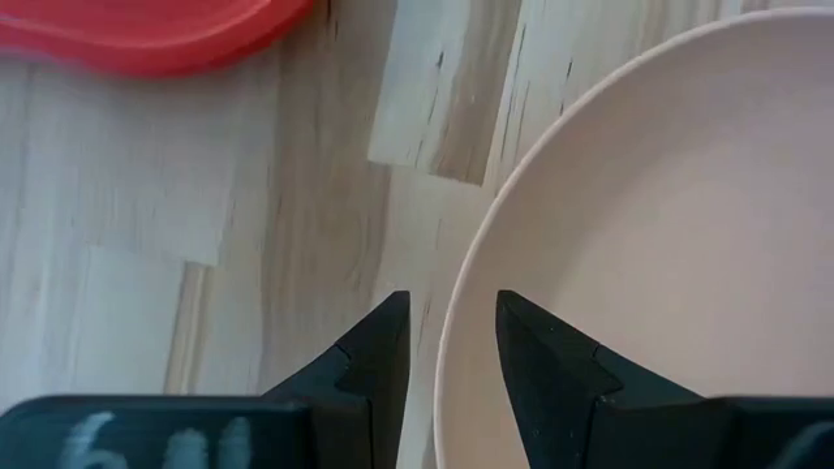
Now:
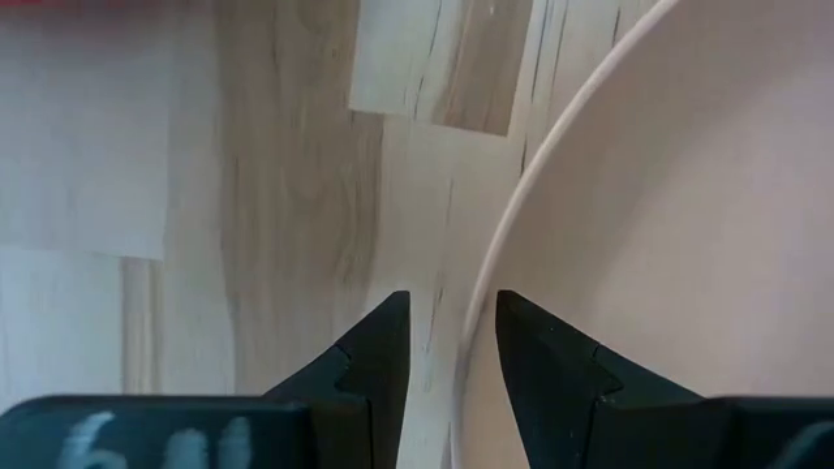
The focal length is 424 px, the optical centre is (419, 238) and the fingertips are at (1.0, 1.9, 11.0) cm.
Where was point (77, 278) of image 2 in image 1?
[146, 278]
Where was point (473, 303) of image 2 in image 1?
[449, 312]
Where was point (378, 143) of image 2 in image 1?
[387, 188]
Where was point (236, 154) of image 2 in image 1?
[281, 189]
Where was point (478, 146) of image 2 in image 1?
[461, 192]
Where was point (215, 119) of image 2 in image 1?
[268, 163]
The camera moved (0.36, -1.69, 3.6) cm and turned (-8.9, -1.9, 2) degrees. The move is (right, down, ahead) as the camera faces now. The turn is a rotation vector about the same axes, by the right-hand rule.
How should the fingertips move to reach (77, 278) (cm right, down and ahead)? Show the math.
In image 1: (146, 278)
Lens distortion: small
Corrected for the turn = (146, 278) rotated by (8.9, 1.9, -2) degrees = (167, 221)
Parallax in x = 167 - 77 = 90 px
Pixels from centre = 167 - 419 = -252 px
Depth = (focal length · move right - pixels from centre · move ahead) / parallax = (424 · 0.36 - (-252) · 3.6) / 90 = (152.64 - (-907.2)) / 90 = 1059.84 / 90 = 11.8 cm
Right of the camera ≈ -9.7 cm
Down from the camera ≈ 1.1 cm
From the fingertips = (right, down, depth) - fingertips = (-9.7, 1.1, 11.8) - (1.0, 1.9, 11.0) = (-10.7, -0.8, 0.8) cm
If I closed now, would that point be between the fingertips? no
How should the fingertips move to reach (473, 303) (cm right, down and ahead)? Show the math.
In image 1: (449, 312)
Lens distortion: small
Corrected for the turn = (449, 312) rotated by (8.9, 1.9, -2) degrees = (464, 244)
Parallax in y = 244 - 303 = -59 px
Pixels from centre = 244 - 238 = 6 px
Depth = (focal length · move down - pixels from centre · move ahead) / parallax = (424 · (-1.69) - 6 · 3.6) / (-59) = (-716.56 - 21.6) / (-59) = -738.16 / (-59) = 12.5 cm
Right of the camera = (x - centre x) · depth / focal length = (473 - 419) · 12.5 / 424 = 1.6 cm
Down from the camera = (y - centre y) · depth / focal length = (303 - 238) · 12.5 / 424 = 1.9 cm
From the fingertips = (right, down, depth) - fingertips = (1.6, 1.9, 12.5) - (1.0, 1.9, 11.0) = (0.6, 0.0, 1.5) cm
If I closed now, would that point be between the fingertips? maybe
